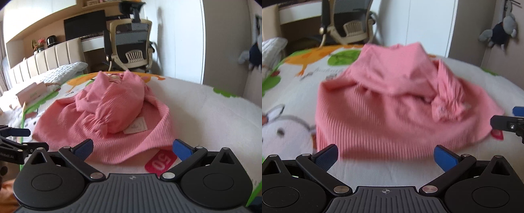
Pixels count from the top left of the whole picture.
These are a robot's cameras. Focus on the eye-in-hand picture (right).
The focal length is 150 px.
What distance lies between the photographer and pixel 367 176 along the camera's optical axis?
0.556 feet

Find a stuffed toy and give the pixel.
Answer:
[499, 30]

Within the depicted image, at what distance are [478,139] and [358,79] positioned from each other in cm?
24.7

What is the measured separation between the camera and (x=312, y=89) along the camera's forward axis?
312mm

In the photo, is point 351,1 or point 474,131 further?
point 351,1

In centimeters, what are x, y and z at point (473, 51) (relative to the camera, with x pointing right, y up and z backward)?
(60.4, 41.0, -95.2)

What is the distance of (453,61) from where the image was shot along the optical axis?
1.572 feet

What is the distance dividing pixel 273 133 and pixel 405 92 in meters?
0.247

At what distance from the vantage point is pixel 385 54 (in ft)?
1.077

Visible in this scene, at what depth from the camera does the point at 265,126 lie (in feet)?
0.676

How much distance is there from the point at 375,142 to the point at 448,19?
32.82 inches

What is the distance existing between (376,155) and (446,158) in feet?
0.265

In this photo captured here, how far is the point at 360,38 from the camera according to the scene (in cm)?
114.1

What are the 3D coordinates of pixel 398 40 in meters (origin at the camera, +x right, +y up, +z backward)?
(0.055, 0.545, -1.152)

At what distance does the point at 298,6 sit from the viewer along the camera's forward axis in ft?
3.241

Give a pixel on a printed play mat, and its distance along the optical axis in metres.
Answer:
(291,101), 0.272 metres

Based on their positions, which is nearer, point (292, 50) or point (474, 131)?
point (474, 131)

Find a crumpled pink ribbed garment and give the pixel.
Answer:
(385, 105)

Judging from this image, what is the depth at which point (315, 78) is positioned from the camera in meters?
0.365

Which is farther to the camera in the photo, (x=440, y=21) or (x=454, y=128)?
(x=440, y=21)
